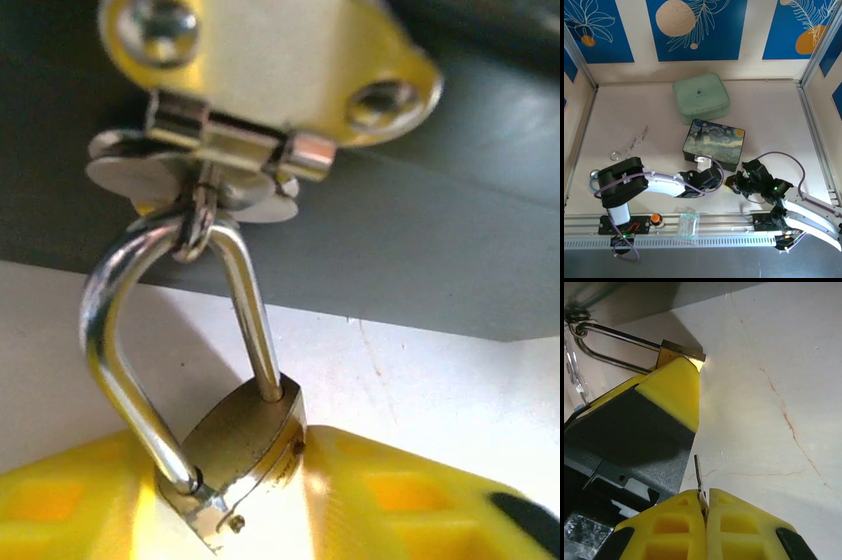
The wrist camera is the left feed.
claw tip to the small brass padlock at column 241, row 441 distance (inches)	0.4
